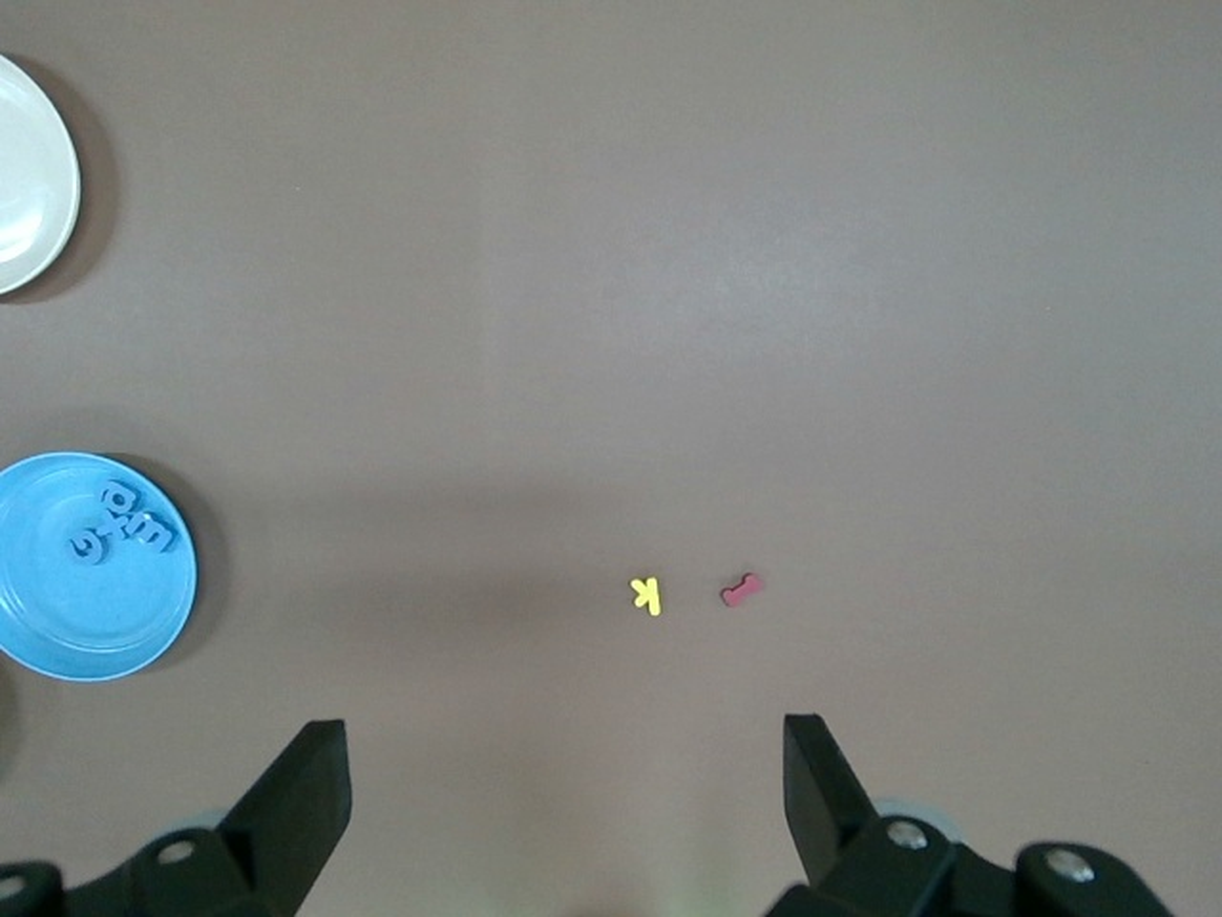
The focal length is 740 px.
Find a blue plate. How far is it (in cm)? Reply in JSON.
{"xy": [96, 545], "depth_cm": 63.0}
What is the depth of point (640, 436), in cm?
62.7
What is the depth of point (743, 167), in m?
0.60
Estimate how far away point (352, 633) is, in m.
0.65
